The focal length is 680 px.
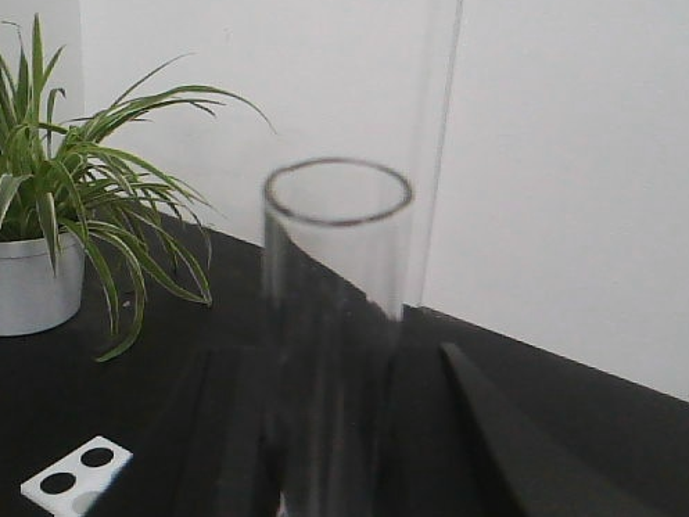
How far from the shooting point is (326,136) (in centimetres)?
99.4

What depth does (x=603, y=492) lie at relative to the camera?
0.078 meters

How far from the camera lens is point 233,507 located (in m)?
0.077

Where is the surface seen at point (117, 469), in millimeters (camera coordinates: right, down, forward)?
(-156, 145, 481)

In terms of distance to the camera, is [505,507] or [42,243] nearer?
[505,507]

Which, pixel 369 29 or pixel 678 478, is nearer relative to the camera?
pixel 678 478

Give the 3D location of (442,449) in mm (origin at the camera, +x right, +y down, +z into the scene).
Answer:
(13, 25, 93)

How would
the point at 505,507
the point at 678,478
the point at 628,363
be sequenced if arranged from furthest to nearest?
the point at 628,363, the point at 678,478, the point at 505,507

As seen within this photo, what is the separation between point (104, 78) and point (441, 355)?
125.0 centimetres

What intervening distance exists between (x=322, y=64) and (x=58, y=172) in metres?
0.405

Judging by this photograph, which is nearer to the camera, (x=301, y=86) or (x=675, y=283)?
(x=675, y=283)

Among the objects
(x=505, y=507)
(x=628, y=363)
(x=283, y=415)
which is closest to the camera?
(x=505, y=507)

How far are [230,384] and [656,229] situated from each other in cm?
78.3

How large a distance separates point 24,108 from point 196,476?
0.839 meters

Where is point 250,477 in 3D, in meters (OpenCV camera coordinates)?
(-0.011, 0.026, 0.083)

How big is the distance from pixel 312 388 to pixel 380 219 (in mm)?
26

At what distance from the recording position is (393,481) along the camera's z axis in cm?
8.9

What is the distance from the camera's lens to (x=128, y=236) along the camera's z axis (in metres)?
0.780

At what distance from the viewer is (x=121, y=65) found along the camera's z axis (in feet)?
3.904

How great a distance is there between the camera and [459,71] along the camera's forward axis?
0.860 meters

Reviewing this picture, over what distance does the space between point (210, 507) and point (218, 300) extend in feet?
2.909

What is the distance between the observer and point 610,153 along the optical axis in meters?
0.793

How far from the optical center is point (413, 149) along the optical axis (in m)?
0.925
